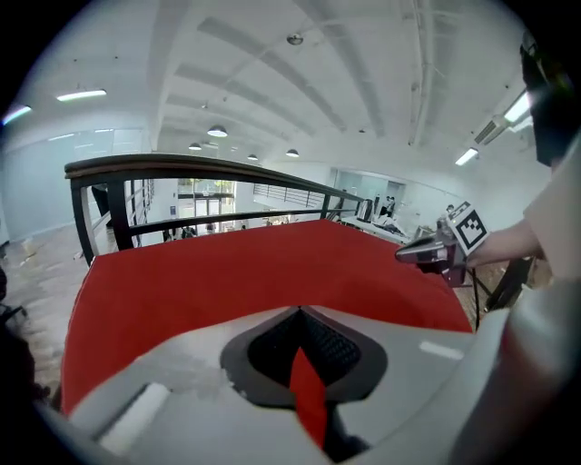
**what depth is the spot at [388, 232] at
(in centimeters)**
101.6 centimeters.

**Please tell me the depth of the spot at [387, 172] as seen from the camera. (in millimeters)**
4319 millimeters.

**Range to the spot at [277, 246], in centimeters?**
47.3 centimeters.

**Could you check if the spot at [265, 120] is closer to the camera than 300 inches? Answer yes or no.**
Yes.

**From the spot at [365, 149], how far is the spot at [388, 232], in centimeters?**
527.9 centimeters.

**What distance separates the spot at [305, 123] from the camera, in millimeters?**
4673 millimeters.

